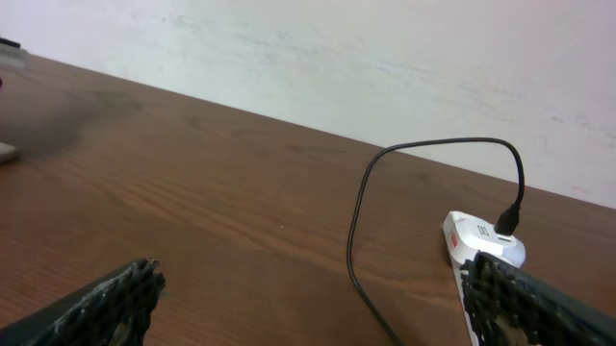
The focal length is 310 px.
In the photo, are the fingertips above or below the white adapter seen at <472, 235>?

Below.

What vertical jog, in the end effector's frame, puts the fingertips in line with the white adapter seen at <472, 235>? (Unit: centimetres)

12.4 centimeters down.

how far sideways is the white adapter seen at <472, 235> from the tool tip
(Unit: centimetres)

17.2 centimeters right.

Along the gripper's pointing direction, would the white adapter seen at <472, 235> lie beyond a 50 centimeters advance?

No.

